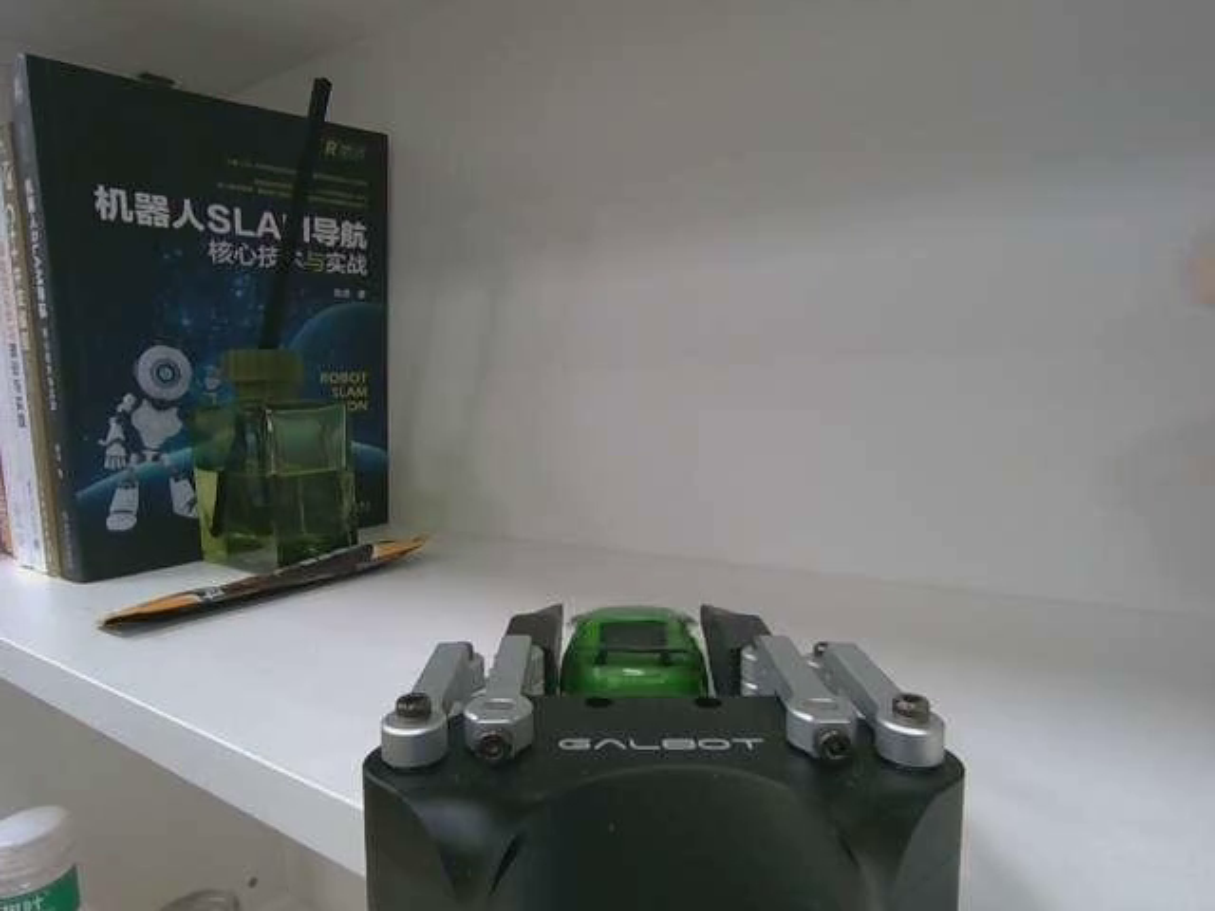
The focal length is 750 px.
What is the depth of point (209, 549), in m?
0.41
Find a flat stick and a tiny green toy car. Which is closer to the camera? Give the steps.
Flat stick: at (266, 583), depth ≈ 33.7 cm
Tiny green toy car: at (638, 651), depth ≈ 20.0 cm
Comparison: 20.0 < 33.7
Closer: tiny green toy car
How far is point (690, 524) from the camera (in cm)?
38.1
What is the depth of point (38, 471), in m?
0.39
